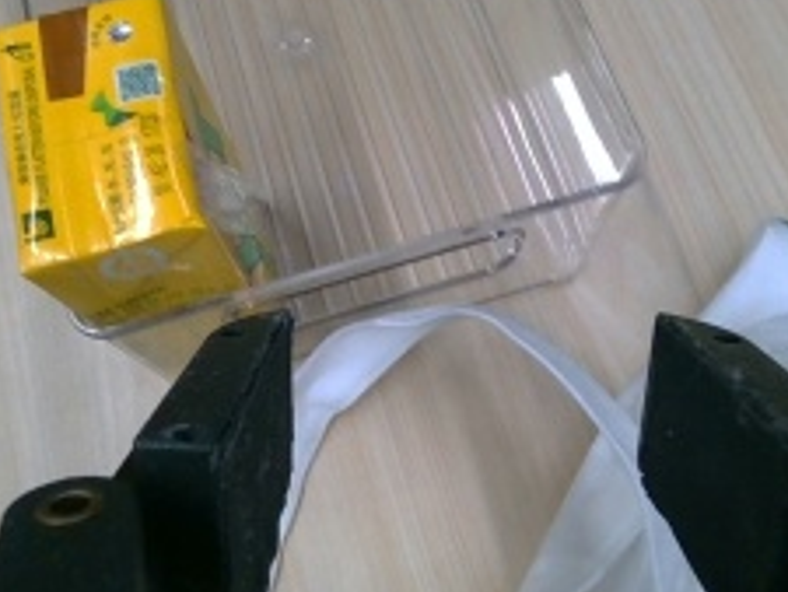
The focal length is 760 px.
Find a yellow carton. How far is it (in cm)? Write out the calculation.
Location: (113, 127)
Opposite edges: (67, 13), (160, 314)
Size in the image = √((160 - 67)² + (314 - 13)²) = 315 px
Physical size ≈ 7.3 cm
Distance = focal length × physical size / size in the image = 760 × 7.3 / 315 = 17.6 cm
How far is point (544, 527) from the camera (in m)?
0.246
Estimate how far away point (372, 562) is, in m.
0.245
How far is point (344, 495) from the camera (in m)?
0.251
